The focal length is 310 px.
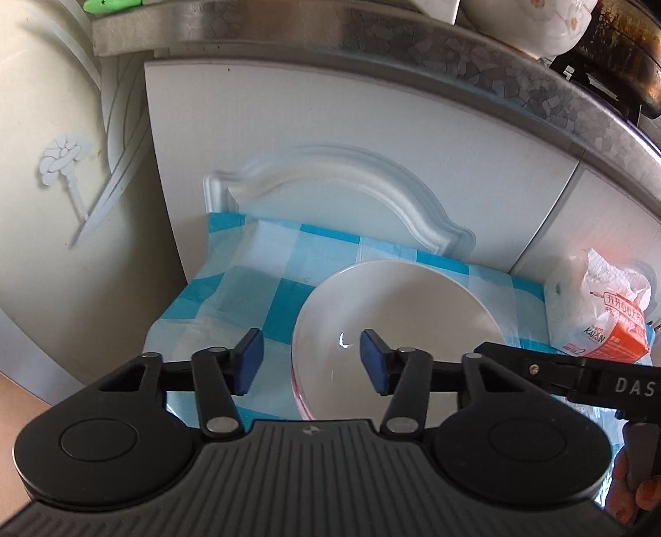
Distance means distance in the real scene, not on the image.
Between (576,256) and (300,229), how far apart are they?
285mm

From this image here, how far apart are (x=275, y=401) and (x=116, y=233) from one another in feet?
1.075

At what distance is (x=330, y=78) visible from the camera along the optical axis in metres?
0.194

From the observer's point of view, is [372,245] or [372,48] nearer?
[372,48]

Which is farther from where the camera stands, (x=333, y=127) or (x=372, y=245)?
(x=372, y=245)

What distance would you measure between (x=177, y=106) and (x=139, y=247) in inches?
10.21

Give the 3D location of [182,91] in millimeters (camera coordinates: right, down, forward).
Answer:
(-115, -146, 218)

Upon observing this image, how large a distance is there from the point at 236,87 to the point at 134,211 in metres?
0.258

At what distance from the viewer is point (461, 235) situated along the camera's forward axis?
0.266 metres

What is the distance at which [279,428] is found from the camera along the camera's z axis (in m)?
0.058

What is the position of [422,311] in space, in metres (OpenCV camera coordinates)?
(0.063, 0.030, 0.173)

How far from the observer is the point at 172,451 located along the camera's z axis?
0.049 metres

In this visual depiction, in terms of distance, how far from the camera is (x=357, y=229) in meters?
0.281

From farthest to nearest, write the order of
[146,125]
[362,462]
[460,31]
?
[146,125] → [460,31] → [362,462]

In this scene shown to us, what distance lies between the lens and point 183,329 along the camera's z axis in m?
0.203

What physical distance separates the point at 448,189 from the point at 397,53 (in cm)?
12.3

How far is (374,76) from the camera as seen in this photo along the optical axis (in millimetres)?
187

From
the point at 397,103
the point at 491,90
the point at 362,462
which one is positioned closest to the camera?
the point at 362,462

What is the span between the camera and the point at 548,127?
0.168 m

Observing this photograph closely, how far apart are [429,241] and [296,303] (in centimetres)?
14.2

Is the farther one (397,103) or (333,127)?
(333,127)

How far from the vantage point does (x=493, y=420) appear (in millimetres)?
55

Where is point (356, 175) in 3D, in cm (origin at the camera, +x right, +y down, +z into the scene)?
(3.4, -7.2, 24.9)
